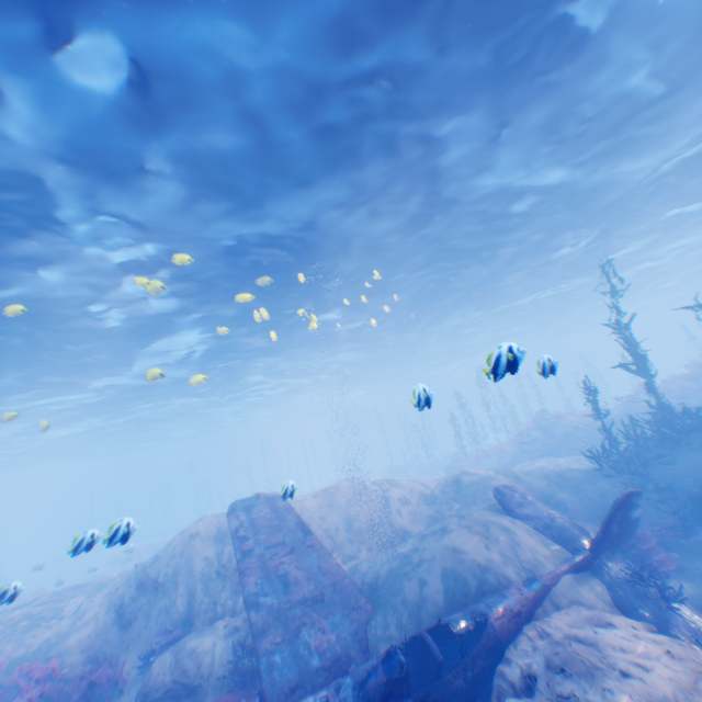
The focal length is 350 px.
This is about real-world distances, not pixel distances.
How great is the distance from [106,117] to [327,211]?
6719 mm

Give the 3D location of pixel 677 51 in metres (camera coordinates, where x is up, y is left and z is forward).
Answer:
(8.47, -9.22, 9.91)

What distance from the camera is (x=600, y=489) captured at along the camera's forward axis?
434 inches

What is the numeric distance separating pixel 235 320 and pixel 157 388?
13532mm

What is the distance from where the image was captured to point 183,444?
6775 cm

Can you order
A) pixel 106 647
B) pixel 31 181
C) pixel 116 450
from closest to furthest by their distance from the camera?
1. pixel 31 181
2. pixel 106 647
3. pixel 116 450

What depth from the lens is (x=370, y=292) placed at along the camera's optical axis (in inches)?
812

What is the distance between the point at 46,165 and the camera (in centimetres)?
853

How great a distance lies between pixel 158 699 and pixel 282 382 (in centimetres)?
3033

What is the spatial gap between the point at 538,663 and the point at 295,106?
12.2 meters

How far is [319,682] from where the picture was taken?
6.66m

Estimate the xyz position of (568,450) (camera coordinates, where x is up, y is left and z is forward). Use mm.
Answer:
(-5687, -12474, 20109)

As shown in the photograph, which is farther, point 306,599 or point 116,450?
point 116,450

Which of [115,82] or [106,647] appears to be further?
[106,647]

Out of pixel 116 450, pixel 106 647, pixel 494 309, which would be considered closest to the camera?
pixel 106 647

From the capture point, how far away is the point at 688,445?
11039mm

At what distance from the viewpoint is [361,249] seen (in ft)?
52.0

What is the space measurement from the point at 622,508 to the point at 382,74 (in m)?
11.6

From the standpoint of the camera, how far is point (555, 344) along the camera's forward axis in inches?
2506

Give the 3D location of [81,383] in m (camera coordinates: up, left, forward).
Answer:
(-2.13, 17.71, 23.08)

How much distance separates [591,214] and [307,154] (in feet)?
52.4

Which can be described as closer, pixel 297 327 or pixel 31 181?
pixel 31 181

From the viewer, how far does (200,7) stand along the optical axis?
6.43 meters
